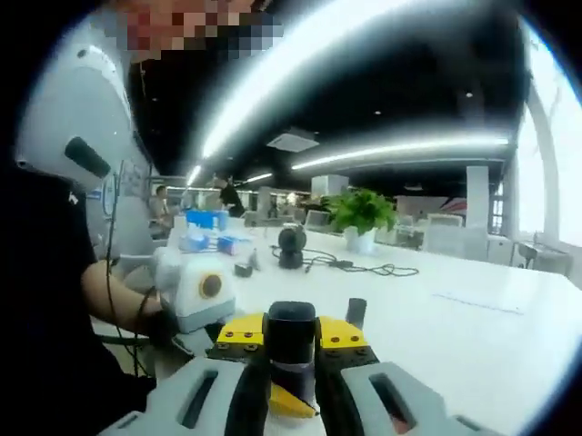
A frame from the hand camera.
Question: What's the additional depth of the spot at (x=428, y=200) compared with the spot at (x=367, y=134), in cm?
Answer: ~100 cm

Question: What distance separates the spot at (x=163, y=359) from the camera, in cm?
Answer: ~14 cm

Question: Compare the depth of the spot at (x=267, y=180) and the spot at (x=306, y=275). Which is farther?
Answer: the spot at (x=267, y=180)

